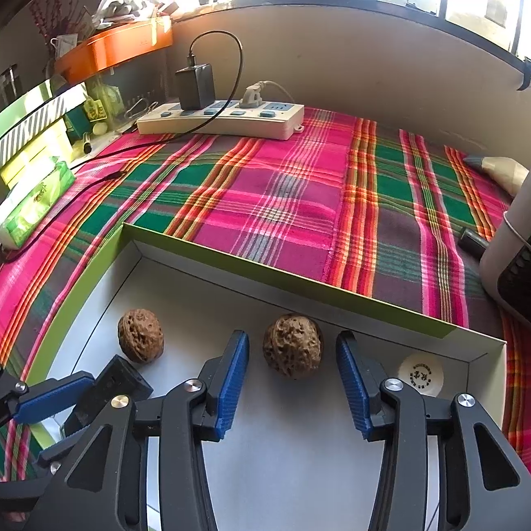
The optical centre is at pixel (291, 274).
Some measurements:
Query: Identify the wrinkled brown walnut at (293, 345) and give its position relative to the camera as x, y, z in millimetres, using the axes x right, y down, z forward.
Result: (1, 31, 105)
